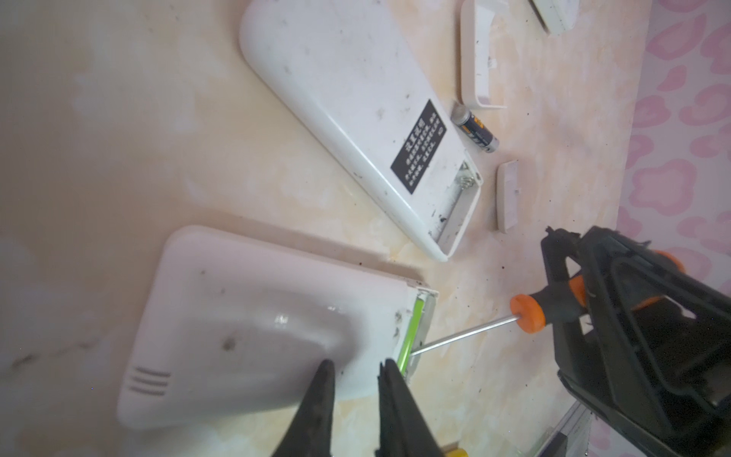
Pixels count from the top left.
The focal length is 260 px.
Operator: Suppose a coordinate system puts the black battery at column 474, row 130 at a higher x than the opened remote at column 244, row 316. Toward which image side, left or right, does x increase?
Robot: Right.
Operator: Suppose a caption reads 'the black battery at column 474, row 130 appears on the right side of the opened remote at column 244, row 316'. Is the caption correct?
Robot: Yes.
